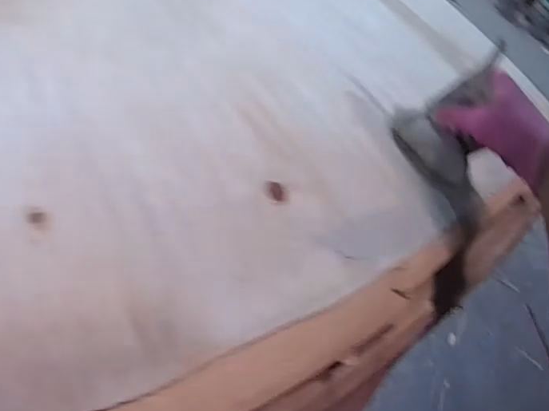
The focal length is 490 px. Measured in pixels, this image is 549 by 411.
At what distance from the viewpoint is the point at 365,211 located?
16.27 inches

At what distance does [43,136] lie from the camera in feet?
1.061

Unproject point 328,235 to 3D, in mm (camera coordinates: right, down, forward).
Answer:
(42, 23, 379)

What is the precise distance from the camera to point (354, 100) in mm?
508

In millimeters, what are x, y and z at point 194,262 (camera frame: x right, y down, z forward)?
(-52, 37, 318)

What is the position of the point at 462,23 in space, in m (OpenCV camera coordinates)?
(0.394, -0.329, 0.870)

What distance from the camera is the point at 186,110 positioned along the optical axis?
40.0 centimetres

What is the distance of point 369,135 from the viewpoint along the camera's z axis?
48.1 centimetres

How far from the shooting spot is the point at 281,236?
1.186 feet

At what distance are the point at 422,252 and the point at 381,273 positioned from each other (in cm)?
5.6

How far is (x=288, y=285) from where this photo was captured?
33.8 cm

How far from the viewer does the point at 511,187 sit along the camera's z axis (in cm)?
54.3

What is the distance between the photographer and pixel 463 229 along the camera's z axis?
18.26 inches

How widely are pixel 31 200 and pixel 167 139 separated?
0.120 m
